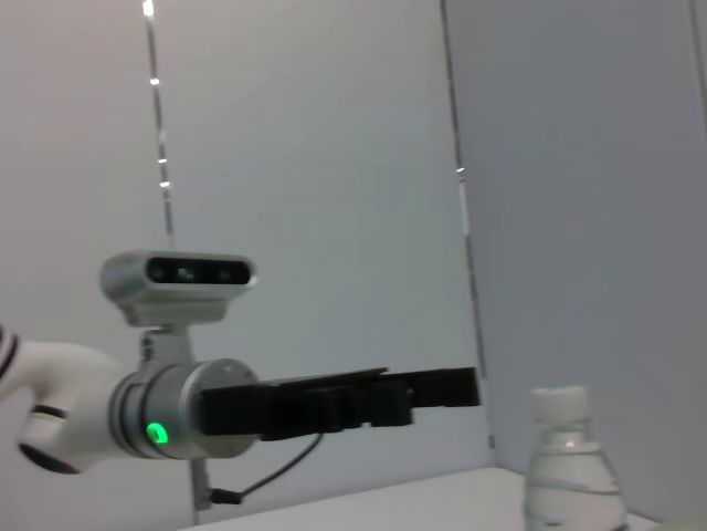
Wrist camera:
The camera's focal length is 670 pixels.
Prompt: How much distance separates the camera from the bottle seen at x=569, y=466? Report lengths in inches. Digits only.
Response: 15.0

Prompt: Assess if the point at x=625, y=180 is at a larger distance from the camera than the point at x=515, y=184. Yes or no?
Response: No.

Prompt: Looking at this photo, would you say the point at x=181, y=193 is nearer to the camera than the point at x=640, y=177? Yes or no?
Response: No.

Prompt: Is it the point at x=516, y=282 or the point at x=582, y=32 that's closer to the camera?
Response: point at x=582, y=32

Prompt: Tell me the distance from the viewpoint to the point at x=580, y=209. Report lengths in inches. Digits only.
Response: 28.4

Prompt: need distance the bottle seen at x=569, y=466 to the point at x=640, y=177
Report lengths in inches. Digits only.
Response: 14.1

